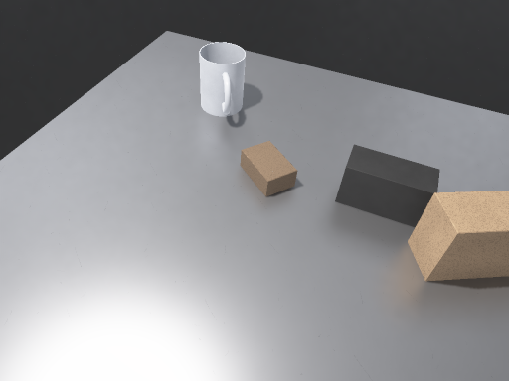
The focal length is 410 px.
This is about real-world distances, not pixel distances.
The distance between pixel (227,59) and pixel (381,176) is 34 cm.
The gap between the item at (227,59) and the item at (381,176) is 20 cm.
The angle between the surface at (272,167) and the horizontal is 0°.
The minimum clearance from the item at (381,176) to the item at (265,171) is 6 cm.
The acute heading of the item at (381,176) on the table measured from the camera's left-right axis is 22°.
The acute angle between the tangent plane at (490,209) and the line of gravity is 90°.
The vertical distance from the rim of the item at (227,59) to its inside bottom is 9 cm.
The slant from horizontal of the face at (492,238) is 90°.
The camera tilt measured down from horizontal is 45°.
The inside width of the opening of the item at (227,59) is 7 cm.
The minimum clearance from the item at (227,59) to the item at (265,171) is 8 cm.
